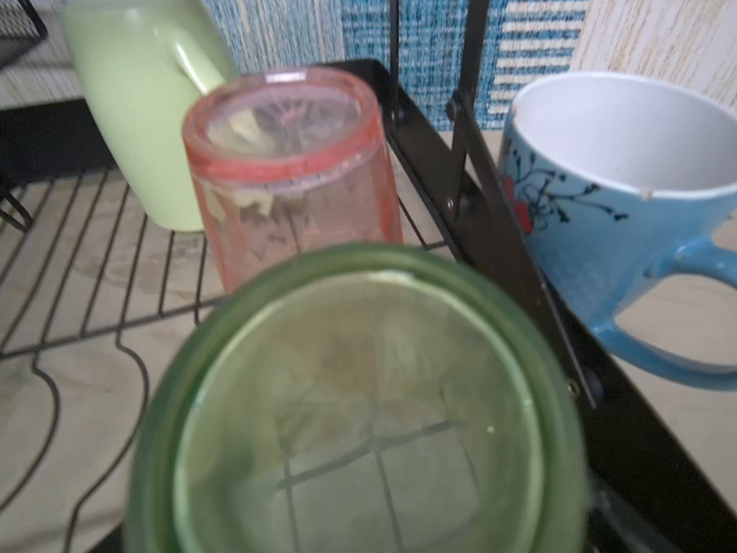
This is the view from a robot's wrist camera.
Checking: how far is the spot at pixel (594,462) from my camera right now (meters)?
Close to 0.117 m.
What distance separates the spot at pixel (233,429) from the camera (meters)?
Around 0.073 m.
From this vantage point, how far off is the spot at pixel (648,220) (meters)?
Approximately 0.103 m.
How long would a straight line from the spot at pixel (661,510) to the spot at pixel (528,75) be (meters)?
About 0.336 m.
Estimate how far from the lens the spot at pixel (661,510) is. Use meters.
I'd say 0.098 m.
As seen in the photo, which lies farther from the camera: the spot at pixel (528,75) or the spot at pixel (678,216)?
The spot at pixel (528,75) is further.
